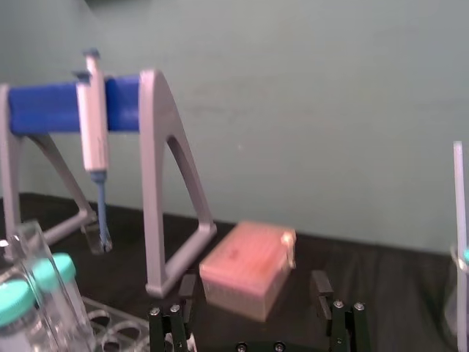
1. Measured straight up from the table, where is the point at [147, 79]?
26.4 cm
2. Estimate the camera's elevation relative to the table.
26.9 cm
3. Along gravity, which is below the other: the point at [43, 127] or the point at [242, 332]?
the point at [242, 332]
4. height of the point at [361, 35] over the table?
30.0 cm
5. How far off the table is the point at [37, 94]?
25.9 cm
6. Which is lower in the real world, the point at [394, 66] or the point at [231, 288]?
the point at [231, 288]
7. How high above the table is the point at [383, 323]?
0.0 cm
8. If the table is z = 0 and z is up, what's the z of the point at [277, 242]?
5.2 cm
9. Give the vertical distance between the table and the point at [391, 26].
31.0 cm
